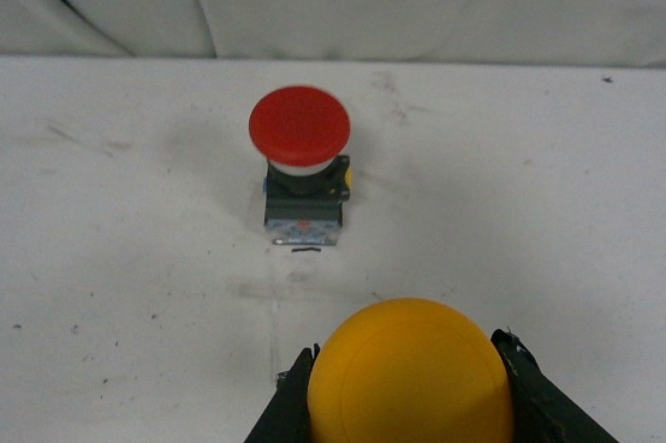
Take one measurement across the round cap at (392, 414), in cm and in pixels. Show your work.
Physical span: about 3.5 cm
Edges: (311, 424), (510, 400)
Apparent span = sqrt((510 - 311)^2 + (424 - 400)^2) = 200 px
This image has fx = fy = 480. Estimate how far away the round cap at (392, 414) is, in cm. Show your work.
Distance from the camera = focal length * physical span / apparent span = 480 * 3.5 / 200 = 8.4 cm
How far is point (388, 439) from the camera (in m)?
0.078
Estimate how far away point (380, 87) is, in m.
0.290
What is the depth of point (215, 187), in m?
0.253
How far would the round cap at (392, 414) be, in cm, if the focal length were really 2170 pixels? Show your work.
Distance from the camera = focal length * physical span / apparent span = 2170 * 3.5 / 200 = 38.0 cm
